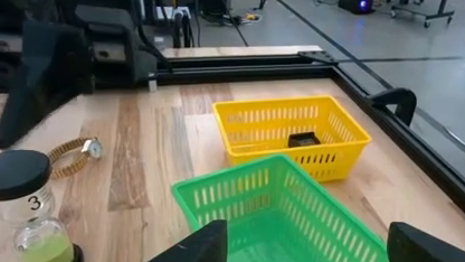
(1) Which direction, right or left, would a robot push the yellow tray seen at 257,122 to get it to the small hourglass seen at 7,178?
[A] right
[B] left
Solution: B
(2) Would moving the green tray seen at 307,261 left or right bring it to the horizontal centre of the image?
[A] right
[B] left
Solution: B
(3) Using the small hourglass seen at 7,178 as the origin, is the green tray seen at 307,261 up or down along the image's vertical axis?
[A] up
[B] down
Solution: B
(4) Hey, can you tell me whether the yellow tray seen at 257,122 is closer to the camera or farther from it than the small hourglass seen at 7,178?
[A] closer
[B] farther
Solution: B
